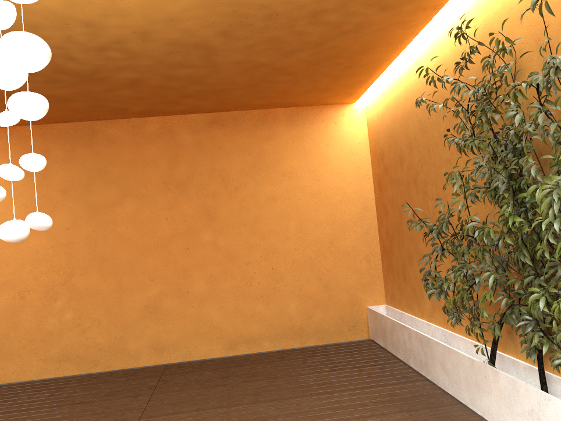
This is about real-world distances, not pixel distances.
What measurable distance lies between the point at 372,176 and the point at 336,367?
98.8 inches

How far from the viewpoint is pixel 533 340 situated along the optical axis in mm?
2956

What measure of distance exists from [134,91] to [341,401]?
3.56 m

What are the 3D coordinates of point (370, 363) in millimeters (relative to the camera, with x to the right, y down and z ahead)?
(924, 1562, 5250)

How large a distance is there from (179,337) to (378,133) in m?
3.43

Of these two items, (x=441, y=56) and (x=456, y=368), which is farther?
(x=441, y=56)

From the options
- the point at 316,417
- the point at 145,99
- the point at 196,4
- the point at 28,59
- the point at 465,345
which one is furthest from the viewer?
the point at 145,99

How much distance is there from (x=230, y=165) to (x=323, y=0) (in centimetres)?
311

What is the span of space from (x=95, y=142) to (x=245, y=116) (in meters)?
1.85

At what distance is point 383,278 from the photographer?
6535mm

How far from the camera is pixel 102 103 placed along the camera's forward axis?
18.4 feet

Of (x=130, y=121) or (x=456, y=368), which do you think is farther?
(x=130, y=121)

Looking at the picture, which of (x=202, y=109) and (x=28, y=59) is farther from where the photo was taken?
(x=202, y=109)

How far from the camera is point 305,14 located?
150 inches

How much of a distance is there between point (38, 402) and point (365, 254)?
396cm

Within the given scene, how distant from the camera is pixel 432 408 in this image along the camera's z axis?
12.6 feet

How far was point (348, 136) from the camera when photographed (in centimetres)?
660

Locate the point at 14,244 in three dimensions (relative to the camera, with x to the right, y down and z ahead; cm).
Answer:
(-314, 41, 613)

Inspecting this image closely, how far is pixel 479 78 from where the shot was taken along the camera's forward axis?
3.70 meters

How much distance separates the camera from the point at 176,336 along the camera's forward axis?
625cm

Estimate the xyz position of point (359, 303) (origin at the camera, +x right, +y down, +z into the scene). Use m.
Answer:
(0.99, 1.17, 6.49)

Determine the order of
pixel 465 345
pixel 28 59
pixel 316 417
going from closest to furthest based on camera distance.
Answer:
1. pixel 28 59
2. pixel 316 417
3. pixel 465 345

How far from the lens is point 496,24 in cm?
342
